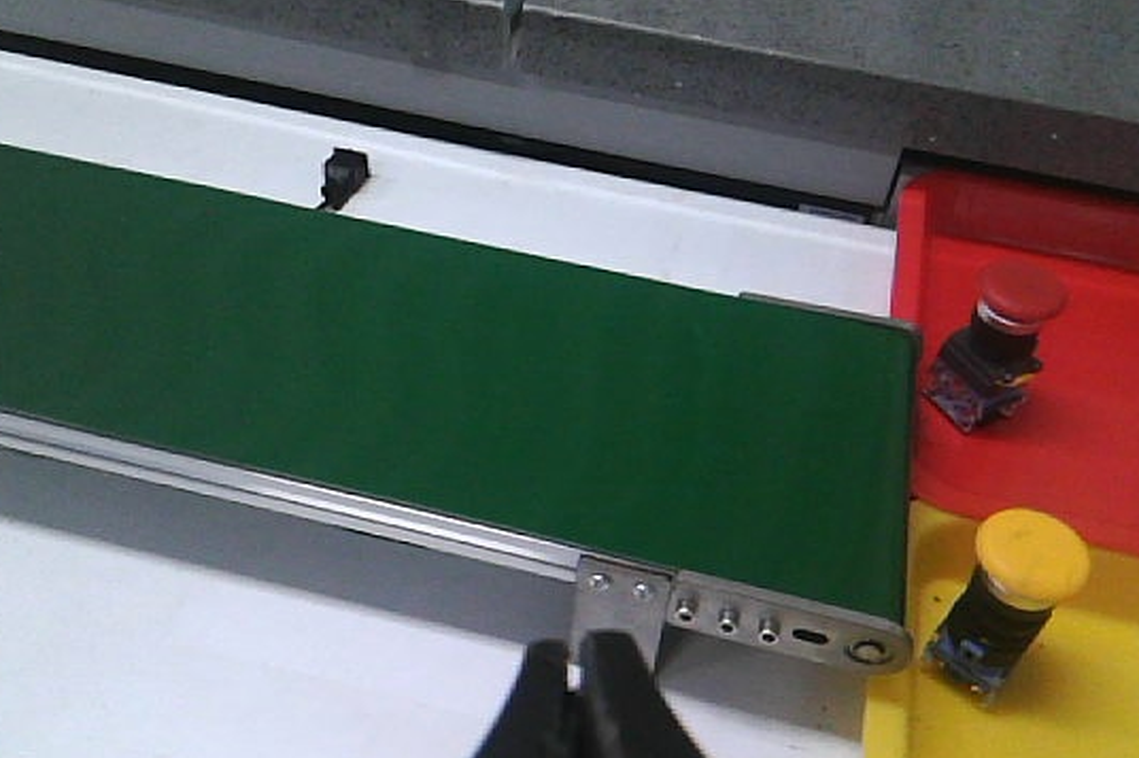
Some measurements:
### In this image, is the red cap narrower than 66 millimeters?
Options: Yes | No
Yes

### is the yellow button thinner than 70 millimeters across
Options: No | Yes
Yes

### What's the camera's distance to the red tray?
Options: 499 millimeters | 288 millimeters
499 millimeters

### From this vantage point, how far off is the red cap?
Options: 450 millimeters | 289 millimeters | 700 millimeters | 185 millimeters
450 millimeters

